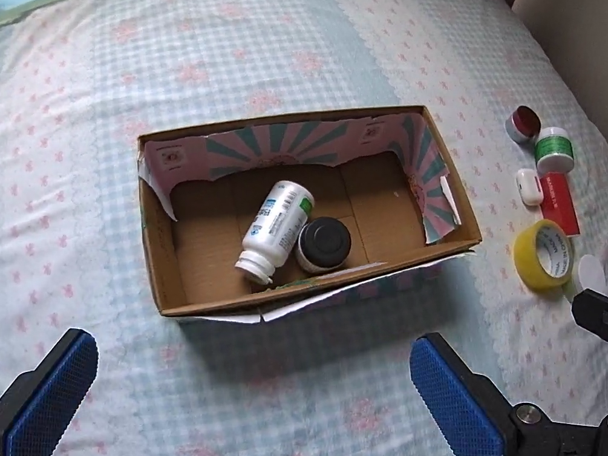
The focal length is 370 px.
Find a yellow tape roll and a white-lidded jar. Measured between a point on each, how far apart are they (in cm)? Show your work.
Yellow tape roll: pixel (542, 274), depth ≈ 38.1 cm
White-lidded jar: pixel (284, 214), depth ≈ 37.6 cm
Gap across the image ≈ 35.8 cm
Depth gap = 38.1 - 37.6 = 0.5 cm
Distance = sqrt(gap across the image^2 + depth gap^2) = sqrt(35.8^2 + 0.5^2) = 35.8 cm
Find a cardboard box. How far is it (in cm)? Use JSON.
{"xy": [361, 184], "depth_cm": 44.6}
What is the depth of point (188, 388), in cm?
35.7
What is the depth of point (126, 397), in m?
0.348
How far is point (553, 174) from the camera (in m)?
0.433
